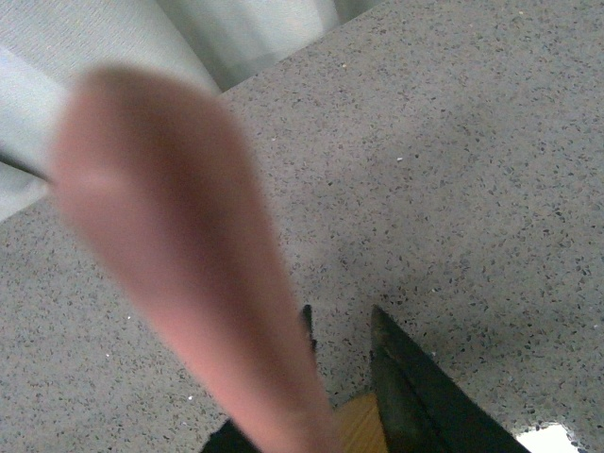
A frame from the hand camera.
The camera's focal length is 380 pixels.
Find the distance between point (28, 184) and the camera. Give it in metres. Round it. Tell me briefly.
Point (28, 184) appears at a camera distance of 0.31 m.
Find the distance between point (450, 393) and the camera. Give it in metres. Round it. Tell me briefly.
Point (450, 393) appears at a camera distance of 0.07 m.
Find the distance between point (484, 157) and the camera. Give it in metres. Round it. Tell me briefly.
Point (484, 157) appears at a camera distance of 0.22 m.
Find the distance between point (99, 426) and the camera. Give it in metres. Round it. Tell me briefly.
Point (99, 426) appears at a camera distance of 0.25 m.
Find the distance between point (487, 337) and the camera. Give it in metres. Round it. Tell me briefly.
Point (487, 337) appears at a camera distance of 0.19 m.
